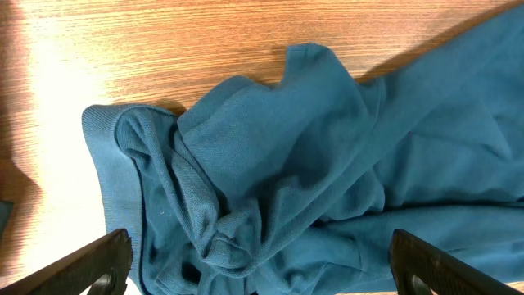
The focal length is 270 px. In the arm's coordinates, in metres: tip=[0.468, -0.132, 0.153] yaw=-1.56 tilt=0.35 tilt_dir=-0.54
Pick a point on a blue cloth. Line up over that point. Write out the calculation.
Blue cloth: pixel (263, 188)
Spot straight below the gripper: (234, 171)
Offset right in the image ~ 0.023 m
Offset up in the image ~ -0.015 m
Image right, in the arm's axes = (cos(yaw), sin(yaw)) = (cos(-1.56), sin(-1.56)) = (0.011, -1.000)
Image up, in the arm's axes = (-sin(yaw), cos(yaw)) = (1.000, 0.011)
Move = offset right * image right + offset up * image up = 0.023 * (0.011, -1.000) + (-0.015) * (1.000, 0.011) = (-0.015, -0.023) m
New position = tip + move = (0.468, -0.132) + (-0.015, -0.023) = (0.453, -0.155) m
Distance to move = sqrt((-0.015)**2 + (-0.023)**2) = 0.027 m
Already lined up (within 0.02 m)? 0.027 >= 0.02, so no
